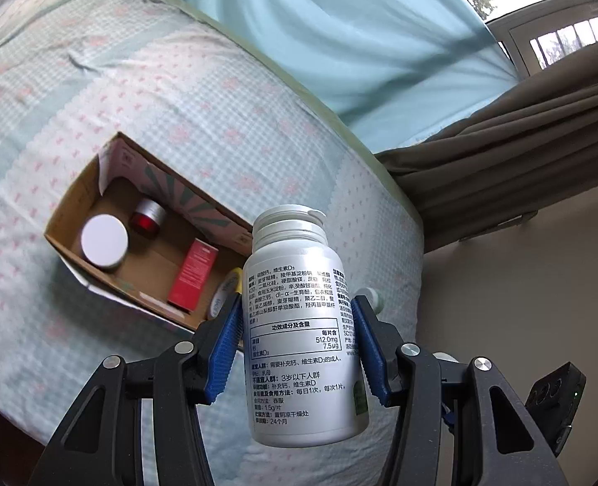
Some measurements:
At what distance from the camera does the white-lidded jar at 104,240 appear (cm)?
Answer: About 25.5 cm.
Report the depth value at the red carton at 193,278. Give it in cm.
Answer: About 34.2 cm.
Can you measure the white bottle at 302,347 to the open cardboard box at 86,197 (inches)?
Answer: About 13.5 in.
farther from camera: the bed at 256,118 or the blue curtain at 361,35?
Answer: The blue curtain.
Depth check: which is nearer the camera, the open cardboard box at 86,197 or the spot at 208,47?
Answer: The open cardboard box at 86,197.
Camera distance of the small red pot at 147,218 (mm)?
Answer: About 309 mm.
